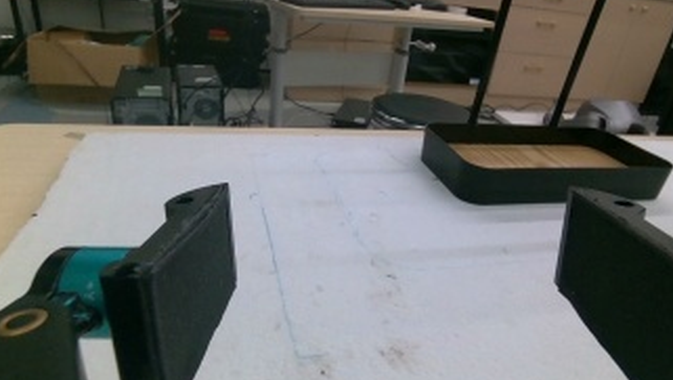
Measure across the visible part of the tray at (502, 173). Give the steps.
Actual size ≈ 20.9 cm
Opposite edges: (424, 163), (667, 163)
Apparent size = 667 - 424 = 243 px
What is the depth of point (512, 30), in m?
2.706
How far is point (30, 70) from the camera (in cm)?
208.2
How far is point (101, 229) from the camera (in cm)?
25.6
